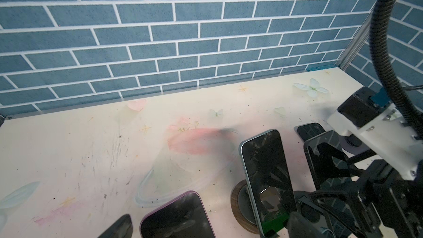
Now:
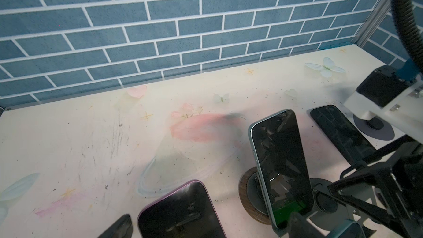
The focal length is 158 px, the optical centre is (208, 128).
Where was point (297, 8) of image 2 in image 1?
[285, 35]
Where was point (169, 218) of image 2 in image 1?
[167, 225]
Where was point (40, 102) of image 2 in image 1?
[41, 112]
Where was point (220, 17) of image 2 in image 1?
[217, 40]
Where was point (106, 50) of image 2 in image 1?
[109, 65]
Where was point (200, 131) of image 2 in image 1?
[196, 144]
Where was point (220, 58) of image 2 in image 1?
[216, 76]
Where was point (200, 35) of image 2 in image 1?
[198, 56]
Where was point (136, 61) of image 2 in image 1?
[137, 76]
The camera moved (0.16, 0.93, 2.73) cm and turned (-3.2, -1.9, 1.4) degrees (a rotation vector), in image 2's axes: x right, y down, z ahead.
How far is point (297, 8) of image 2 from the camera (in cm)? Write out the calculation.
Match in image 1: (285, 35)
Lens distortion: small, but non-square pixels can throw off triangulation
Depth by eye ≈ 45.8 cm
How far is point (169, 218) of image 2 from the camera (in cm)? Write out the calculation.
Match in image 1: (167, 225)
Lens distortion: small, but non-square pixels can throw off triangulation
Depth by eye ≈ 15.3 cm
